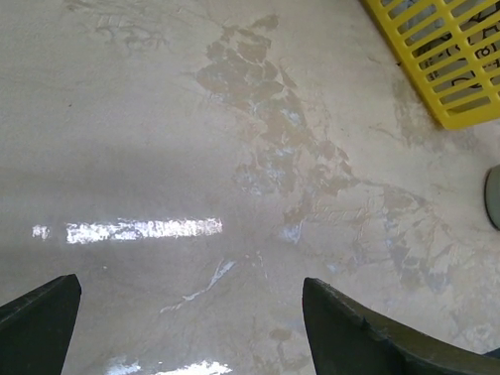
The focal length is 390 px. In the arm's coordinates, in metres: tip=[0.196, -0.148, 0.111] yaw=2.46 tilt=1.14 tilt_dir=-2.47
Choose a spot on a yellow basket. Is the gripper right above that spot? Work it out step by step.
Yellow basket: pixel (452, 32)
Where the gripper would land: (126, 300)
Gap right in the image ≈ 0.272 m
Gap up in the image ≈ 0.244 m
Image right, in the arm's axes = (cos(yaw), sin(yaw)) = (cos(2.46), sin(2.46)) = (-0.777, 0.630)
Image up, in the arm's axes = (-sin(yaw), cos(yaw)) = (-0.630, -0.777)
Move = gap right · image right + gap up · image up = 0.272 · (-0.777, 0.630) + 0.244 · (-0.630, -0.777) = (-0.365, -0.018) m
Goal = tip + move = (0.196, -0.148) + (-0.365, -0.018) = (-0.169, -0.166) m
Distance to move = √((-0.365)² + (-0.018)²) = 0.365 m
Lined up (within 0.02 m)? 0.365 ≥ 0.02, so no
